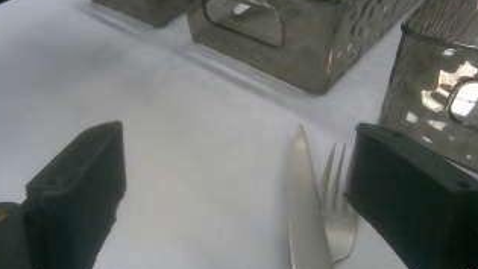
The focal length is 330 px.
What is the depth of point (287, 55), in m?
0.248
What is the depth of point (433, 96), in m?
0.179
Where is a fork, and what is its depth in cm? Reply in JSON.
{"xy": [339, 213], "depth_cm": 18.5}
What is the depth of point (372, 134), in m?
0.089
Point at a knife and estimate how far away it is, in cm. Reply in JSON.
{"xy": [307, 233], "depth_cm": 16.9}
